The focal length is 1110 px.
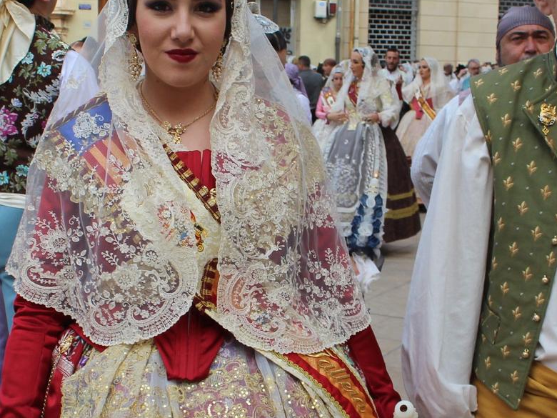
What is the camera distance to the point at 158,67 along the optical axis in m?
2.07

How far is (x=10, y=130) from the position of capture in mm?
3503

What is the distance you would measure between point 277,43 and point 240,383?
17.4 feet

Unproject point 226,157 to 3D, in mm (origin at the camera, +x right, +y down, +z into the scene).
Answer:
(-97, -95, 2078)

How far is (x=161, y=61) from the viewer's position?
6.75 feet

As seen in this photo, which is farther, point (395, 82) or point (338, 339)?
point (395, 82)

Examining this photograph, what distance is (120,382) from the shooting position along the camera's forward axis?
1965 mm

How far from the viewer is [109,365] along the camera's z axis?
1981mm

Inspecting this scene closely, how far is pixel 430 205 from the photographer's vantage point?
2.16 metres

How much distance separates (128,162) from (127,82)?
184 millimetres

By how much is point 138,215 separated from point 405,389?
2.11 feet

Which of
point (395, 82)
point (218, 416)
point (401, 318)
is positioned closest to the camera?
point (218, 416)

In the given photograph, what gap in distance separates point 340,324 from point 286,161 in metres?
0.33

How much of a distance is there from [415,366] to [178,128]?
0.65 metres

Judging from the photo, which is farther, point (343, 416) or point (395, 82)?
point (395, 82)

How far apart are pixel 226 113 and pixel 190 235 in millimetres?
259

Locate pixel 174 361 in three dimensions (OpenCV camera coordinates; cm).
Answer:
(-19, 27, 199)

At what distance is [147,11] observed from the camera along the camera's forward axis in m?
2.05

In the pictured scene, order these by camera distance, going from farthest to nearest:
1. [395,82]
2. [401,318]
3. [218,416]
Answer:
[395,82]
[401,318]
[218,416]

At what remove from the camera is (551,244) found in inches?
79.2

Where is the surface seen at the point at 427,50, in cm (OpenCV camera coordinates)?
(364, -387, 2749)

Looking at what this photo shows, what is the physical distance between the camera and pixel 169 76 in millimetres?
2060
